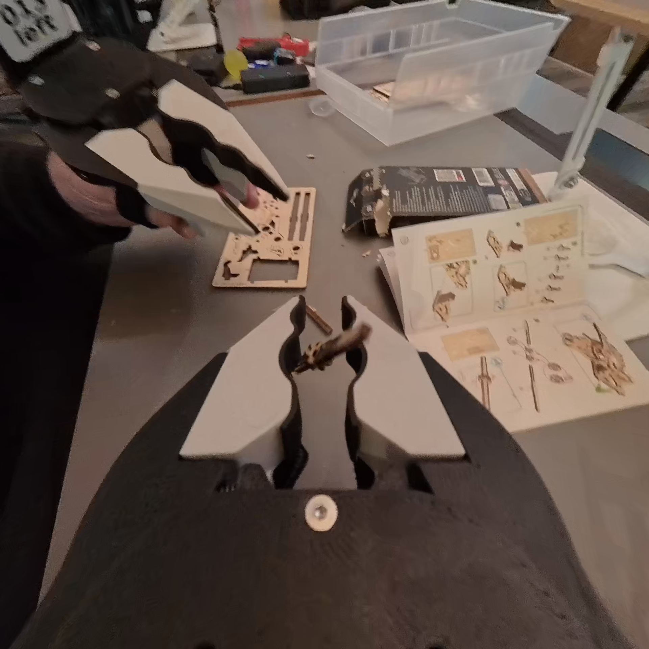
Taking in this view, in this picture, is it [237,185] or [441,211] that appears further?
[441,211]

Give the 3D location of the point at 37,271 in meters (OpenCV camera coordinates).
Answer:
(-0.273, -0.051, 0.259)

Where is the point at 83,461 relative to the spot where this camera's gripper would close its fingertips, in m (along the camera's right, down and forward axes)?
(-0.163, 0.107, 0.031)

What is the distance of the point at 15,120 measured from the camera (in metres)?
1.578

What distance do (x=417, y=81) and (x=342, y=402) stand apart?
40.2 cm

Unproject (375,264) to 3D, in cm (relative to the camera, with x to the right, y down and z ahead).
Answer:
(5.1, -6.1, 27.6)

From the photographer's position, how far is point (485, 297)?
0.750ft

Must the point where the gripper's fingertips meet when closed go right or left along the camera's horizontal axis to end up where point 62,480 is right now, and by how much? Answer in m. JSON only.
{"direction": "left", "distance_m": 0.175}

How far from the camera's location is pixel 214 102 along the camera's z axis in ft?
0.547

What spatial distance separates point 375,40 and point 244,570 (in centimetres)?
67.5

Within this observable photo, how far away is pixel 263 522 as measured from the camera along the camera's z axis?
48mm

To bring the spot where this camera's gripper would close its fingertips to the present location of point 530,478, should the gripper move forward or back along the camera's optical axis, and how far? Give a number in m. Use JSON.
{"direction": "back", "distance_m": 0.094}

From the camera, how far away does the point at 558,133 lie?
0.411m

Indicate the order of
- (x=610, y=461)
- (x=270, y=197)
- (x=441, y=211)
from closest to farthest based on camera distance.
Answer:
(x=610, y=461)
(x=441, y=211)
(x=270, y=197)

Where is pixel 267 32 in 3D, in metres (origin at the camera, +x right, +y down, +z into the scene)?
(-0.158, -0.813, 0.757)

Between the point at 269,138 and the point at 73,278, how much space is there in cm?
33.4

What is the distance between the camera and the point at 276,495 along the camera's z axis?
0.169 feet

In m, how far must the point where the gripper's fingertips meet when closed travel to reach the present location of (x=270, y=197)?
0.243

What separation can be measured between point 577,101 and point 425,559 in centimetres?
73.4

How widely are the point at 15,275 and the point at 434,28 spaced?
72.5cm

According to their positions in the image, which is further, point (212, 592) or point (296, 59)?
point (296, 59)

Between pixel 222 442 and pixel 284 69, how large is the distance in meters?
0.687

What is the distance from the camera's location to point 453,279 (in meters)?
0.223

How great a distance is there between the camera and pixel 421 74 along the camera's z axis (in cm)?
33.7

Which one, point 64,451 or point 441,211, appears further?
point 441,211

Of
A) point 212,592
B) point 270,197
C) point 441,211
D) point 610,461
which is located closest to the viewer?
point 212,592

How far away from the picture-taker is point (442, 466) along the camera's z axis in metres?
0.061
